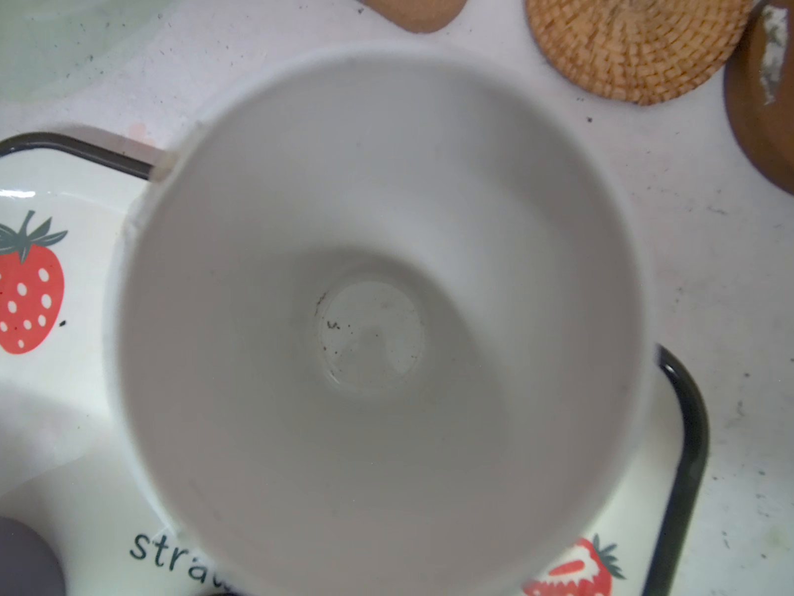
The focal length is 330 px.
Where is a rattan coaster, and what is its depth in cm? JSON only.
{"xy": [637, 50], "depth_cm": 16.3}
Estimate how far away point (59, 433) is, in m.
0.16
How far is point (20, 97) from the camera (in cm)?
17.3
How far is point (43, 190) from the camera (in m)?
0.16
